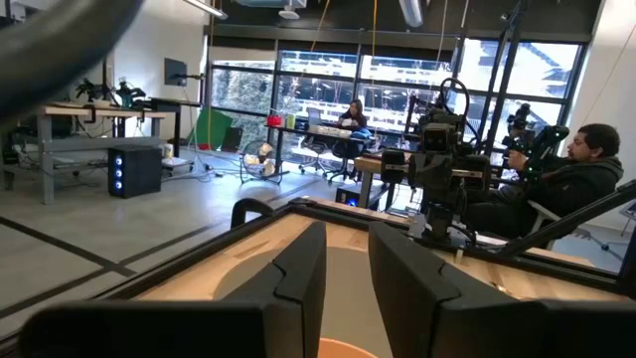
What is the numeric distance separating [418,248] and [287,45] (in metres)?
5.351

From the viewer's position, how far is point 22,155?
10.349 feet

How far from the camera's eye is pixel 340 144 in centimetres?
430.7

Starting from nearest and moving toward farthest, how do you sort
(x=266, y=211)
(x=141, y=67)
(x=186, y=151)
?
(x=266, y=211), (x=141, y=67), (x=186, y=151)

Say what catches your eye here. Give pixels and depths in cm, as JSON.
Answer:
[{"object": "person", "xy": [581, 179], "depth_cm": 181.5}]

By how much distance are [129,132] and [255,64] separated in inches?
90.99

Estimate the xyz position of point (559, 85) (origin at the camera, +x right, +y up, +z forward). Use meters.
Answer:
(2.853, 1.153, 3.787)

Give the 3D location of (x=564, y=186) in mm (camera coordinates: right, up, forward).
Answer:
(1424, -26, 1853)

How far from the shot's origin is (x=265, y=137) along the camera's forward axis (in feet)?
16.988

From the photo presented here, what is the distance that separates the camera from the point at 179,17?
4472 mm

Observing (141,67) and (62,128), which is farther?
(141,67)

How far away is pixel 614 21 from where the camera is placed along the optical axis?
11.387 ft

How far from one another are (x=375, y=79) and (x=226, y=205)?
2739 mm

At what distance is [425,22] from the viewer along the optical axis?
4.319 m

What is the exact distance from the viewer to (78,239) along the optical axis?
2.291m

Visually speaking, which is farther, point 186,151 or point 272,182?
point 186,151

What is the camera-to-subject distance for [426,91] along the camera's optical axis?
4389mm

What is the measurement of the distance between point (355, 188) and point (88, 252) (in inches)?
82.99
